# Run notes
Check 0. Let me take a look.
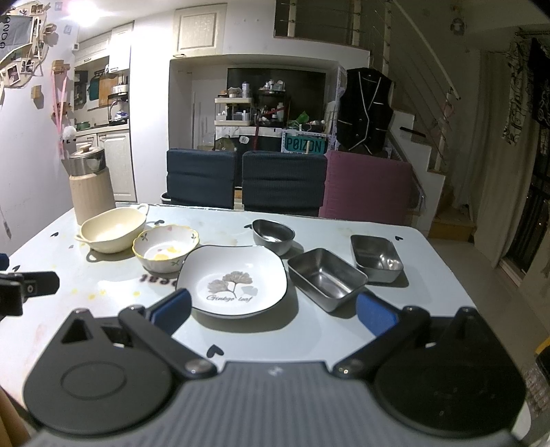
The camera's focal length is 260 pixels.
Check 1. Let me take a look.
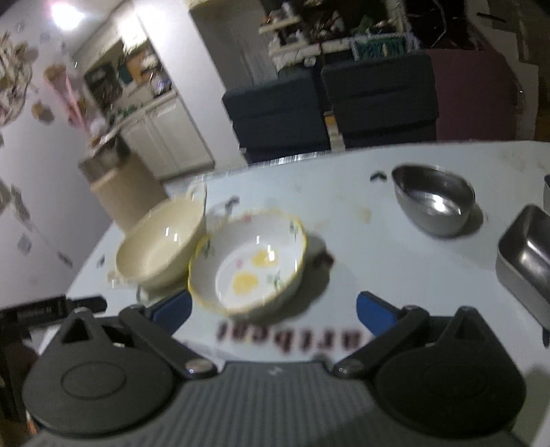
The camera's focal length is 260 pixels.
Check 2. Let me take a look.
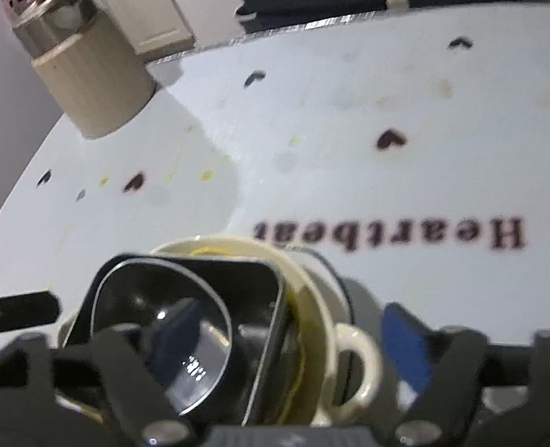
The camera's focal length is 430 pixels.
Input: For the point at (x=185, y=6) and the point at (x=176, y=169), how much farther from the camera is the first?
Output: About 1.58m further away.
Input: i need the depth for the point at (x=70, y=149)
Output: Looks like 0.55m.
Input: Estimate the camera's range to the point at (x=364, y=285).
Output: Close to 0.27m.
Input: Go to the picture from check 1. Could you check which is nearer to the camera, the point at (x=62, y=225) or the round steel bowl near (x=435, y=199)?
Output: Closer: the round steel bowl near (x=435, y=199)
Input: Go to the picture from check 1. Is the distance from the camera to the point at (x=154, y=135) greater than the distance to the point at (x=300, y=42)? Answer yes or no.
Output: Yes.
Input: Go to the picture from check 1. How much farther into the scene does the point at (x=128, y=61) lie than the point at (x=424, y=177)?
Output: 1.77m farther.
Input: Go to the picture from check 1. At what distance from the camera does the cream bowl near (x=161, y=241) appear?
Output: Roughly 0.42m from the viewpoint.
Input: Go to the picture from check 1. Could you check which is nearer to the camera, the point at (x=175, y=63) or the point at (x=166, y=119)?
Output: The point at (x=175, y=63) is closer.
